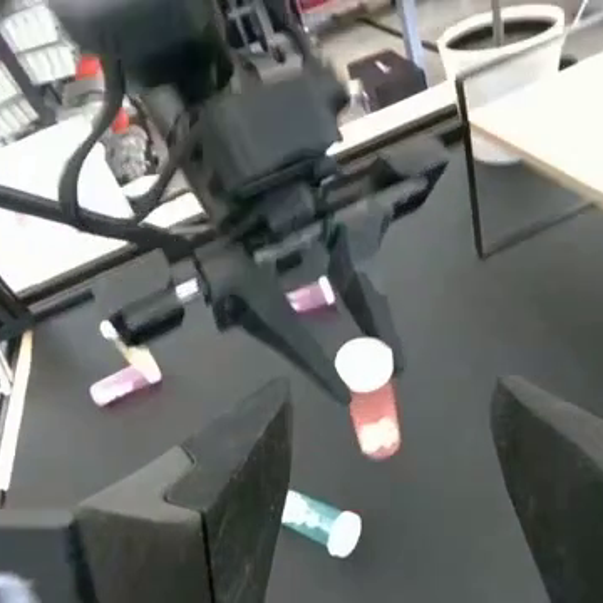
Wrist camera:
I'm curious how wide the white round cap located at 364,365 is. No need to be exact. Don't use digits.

three centimetres

